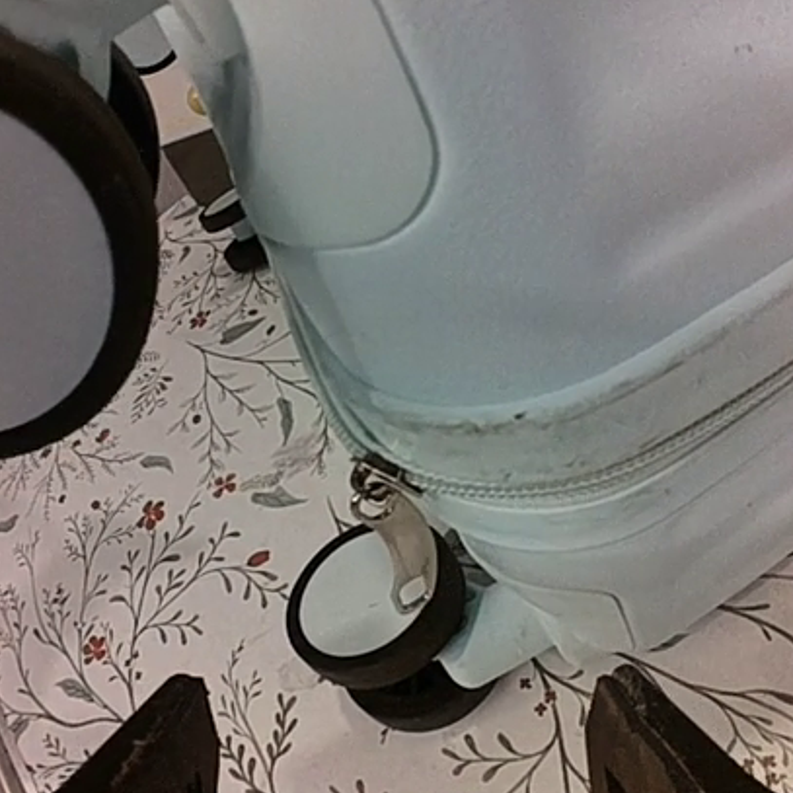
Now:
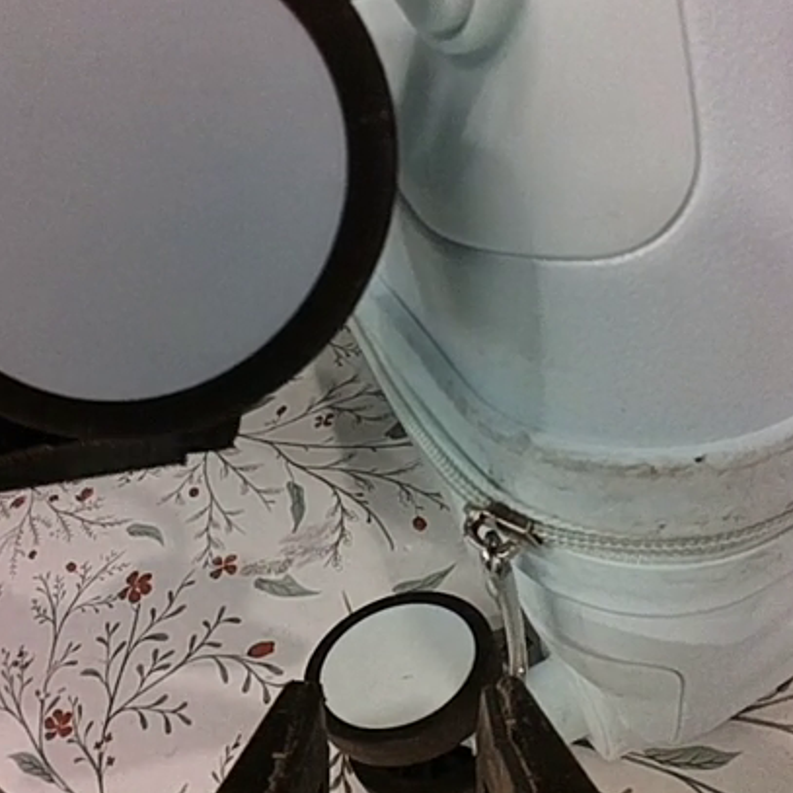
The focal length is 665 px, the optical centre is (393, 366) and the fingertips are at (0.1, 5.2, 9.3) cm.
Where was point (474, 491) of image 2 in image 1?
[355, 443]
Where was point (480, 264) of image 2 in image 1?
[284, 251]
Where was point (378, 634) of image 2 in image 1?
[347, 563]
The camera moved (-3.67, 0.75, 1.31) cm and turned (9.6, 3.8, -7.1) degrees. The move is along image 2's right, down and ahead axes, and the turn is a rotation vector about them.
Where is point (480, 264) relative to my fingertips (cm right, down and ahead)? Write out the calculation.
Same point in image 1: (284, 251)
Lens distortion: small
With the camera's turn undone = (284, 251) rotated by (-9.6, -3.8, 7.1) degrees = (249, 347)
Disparity in x = 249 − 480 = -231 px
Pixels from centre = 249 − 393 = -144 px
Depth = (focal length × move right − pixels from centre × move ahead) / disparity = (665 × (-3.67) − (-144) × 1.31) / (-231) = (-2440.55 − (-188.64)) / (-231) = -2251.91 / (-231) = 9.7 cm
Right of the camera = (x − centre x) × depth / focal length = (480 − 393) × 9.7 / 665 = 1.3 cm
Down from the camera = (y − centre y) × depth / focal length = (264 − 366) × 9.7 / 665 = -1.5 cm
From the fingertips = (right, down, depth) − fingertips = (1.3, -1.5, 9.7) − (0.1, 5.2, 9.3) = (1.2, -6.7, 0.4) cm
Between the fingers? no
